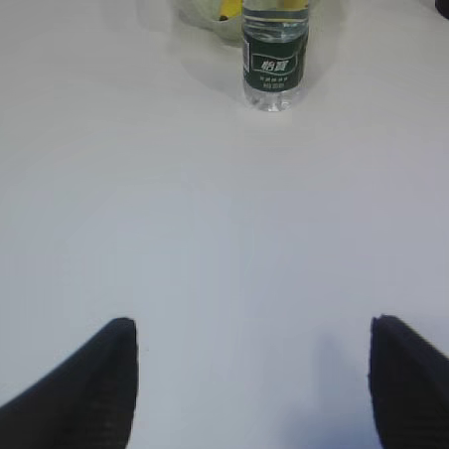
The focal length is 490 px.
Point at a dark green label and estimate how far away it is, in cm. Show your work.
Position in the image: (274, 65)
Opposite edges: (244, 62), (304, 63)
Span in pixels = √((304 - 244)² + (63 - 62)²) = 60 px
True span ≈ 5.5 cm
Depth = focal length · true span / span in pixels = 490 · 5.5 / 60 = 44.9 cm
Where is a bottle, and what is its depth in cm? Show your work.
Position in the image: (274, 24)
Opposite edges: (243, 55), (304, 55)
Span in pixels = 304 - 243 = 61 px
True span ≈ 5.5 cm
Depth = focal length · true span / span in pixels = 490 · 5.5 / 61 = 44.2 cm
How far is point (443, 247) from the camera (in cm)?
39.7
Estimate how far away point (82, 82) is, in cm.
51.5
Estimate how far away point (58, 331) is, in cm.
35.5
